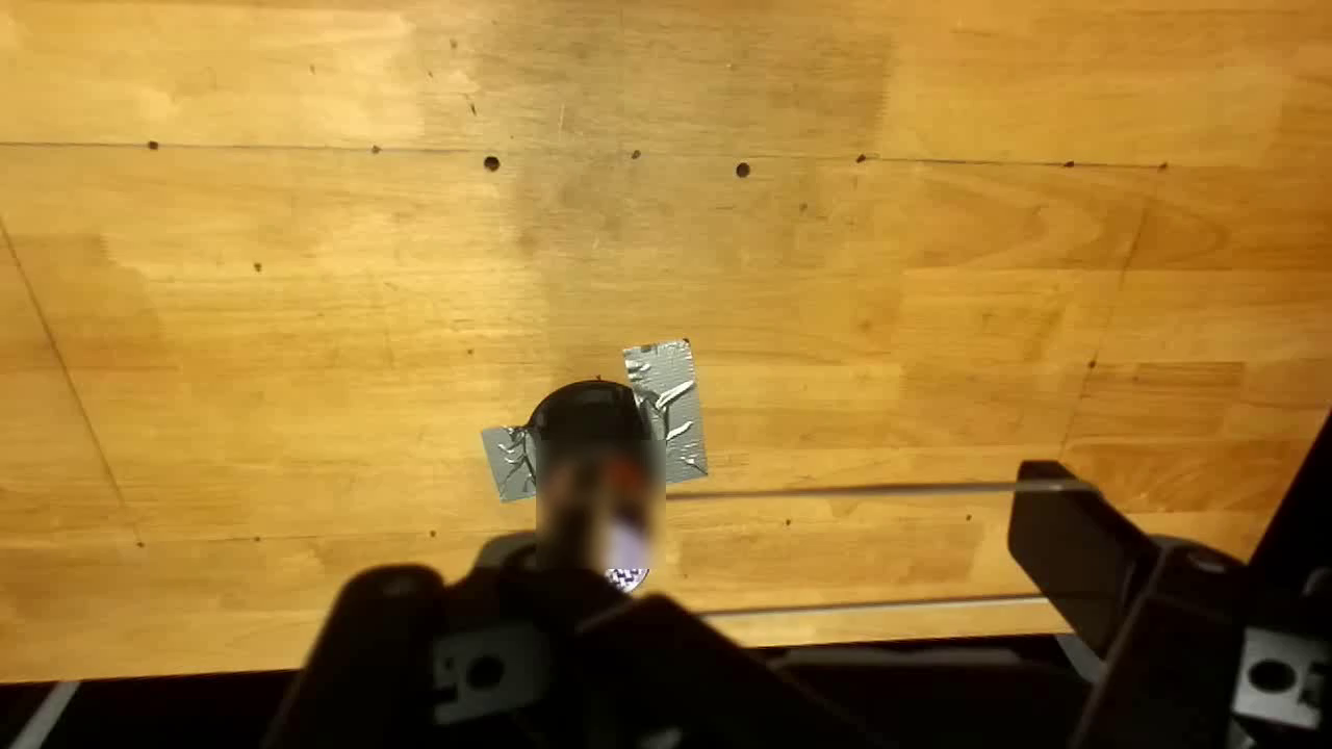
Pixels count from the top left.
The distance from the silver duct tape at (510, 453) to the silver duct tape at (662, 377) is thirteen centimetres.
